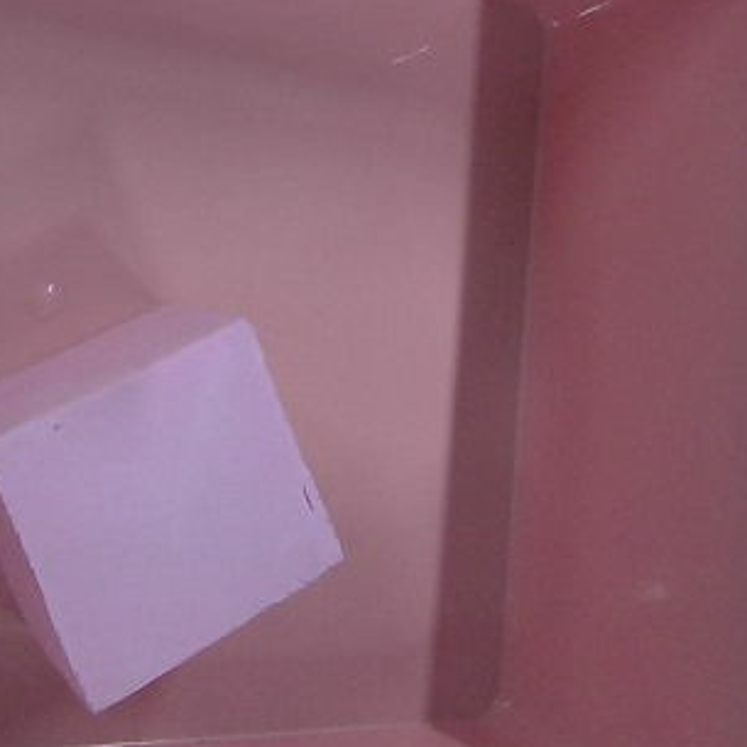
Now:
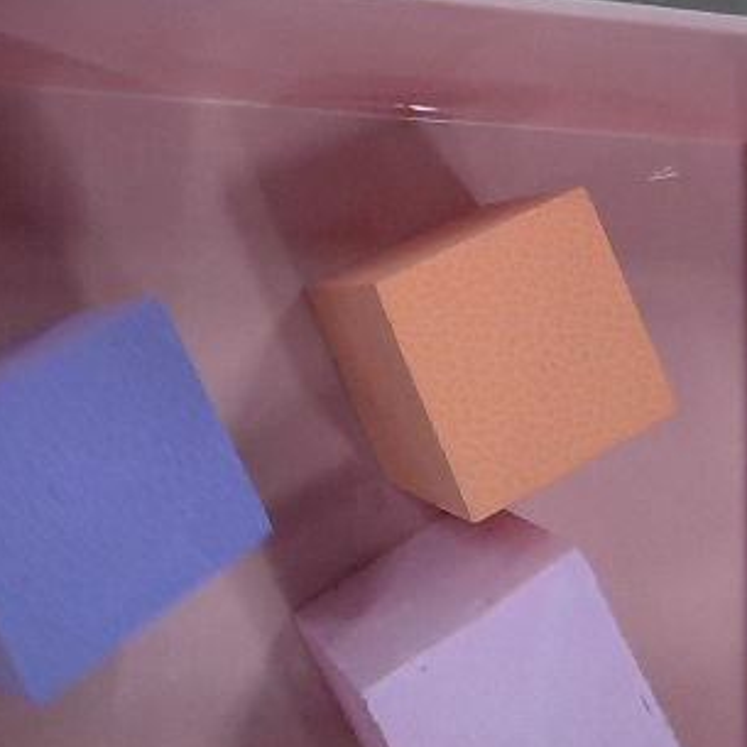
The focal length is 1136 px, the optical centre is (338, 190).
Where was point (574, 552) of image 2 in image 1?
[242, 323]
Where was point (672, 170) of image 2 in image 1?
[407, 6]
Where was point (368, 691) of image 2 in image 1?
out of view
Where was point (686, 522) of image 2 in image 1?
[389, 368]
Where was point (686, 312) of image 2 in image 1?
[409, 152]
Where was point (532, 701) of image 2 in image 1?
[179, 478]
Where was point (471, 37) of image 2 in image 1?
out of view
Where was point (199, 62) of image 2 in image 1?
out of view
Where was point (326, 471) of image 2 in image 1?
out of view
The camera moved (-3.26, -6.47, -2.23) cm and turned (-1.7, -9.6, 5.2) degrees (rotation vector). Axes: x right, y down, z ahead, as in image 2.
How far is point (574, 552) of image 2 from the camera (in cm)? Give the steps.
Same point in image 1: (242, 323)
Lens distortion: small
Without the rotation = (242, 323) rotated by (1.7, 9.6, -5.2) degrees = (443, 288)
Shift in y = 288 - 552 = -264 px
Pixels from centre = 288 - 190 = 98 px
Depth = (focal length * move down - pixels from centre * move ahead) / shift = (1136 * (-6.47) - 98 * (-2.23)) / (-264) = (-7349.92 - (-218.54)) / (-264) = -7131.38 / (-264) = 27.0 cm
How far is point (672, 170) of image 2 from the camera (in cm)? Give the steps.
Same point in image 1: (407, 6)
Lens distortion: small
Without the rotation = (407, 6) rotated by (1.7, 9.6, -5.2) degrees = (583, -48)
Shift in y = -48 - 170 = -218 px
Pixels from centre = -48 - 190 = -238 px
Depth = (focal length * move down - pixels from centre * move ahead) / shift = (1136 * (-6.47) - (-238) * (-2.23)) / (-218) = (-7349.92 - 530.74) / (-218) = -7880.66 / (-218) = 36.1 cm
